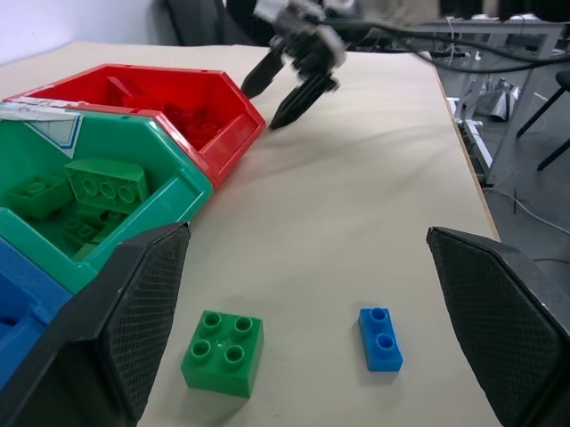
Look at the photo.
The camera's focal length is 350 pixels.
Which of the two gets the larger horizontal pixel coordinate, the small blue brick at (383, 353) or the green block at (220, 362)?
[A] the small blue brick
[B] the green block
[A]
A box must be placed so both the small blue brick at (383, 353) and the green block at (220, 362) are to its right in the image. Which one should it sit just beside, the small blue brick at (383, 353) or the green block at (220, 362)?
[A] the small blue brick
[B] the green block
[B]
